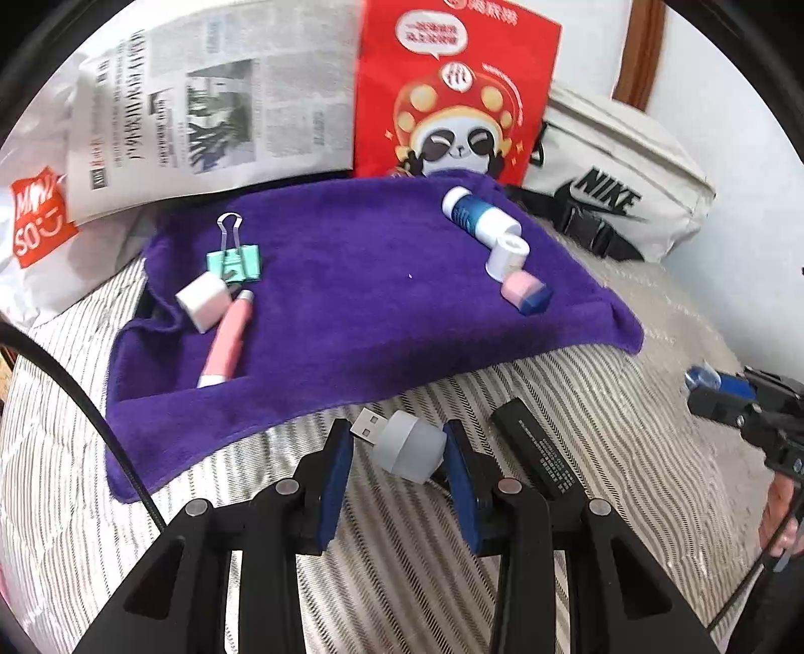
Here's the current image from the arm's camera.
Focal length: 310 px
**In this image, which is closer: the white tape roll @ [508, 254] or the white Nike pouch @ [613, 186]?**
white tape roll

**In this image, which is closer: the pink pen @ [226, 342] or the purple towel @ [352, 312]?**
pink pen

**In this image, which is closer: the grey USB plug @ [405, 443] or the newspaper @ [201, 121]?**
grey USB plug

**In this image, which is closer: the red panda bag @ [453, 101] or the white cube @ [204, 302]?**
white cube

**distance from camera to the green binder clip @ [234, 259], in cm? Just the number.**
20.2

